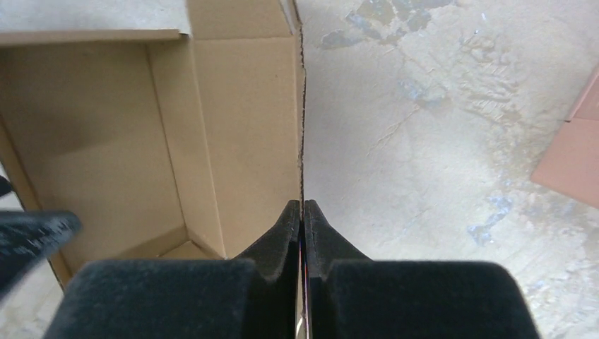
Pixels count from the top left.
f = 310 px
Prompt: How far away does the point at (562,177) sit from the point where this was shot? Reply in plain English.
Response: Roughly 27.6 centimetres from the viewpoint.

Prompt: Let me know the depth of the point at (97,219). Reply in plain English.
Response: Around 21.1 centimetres.

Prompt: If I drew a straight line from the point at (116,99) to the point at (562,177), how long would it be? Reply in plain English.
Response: 37.1 centimetres or so.

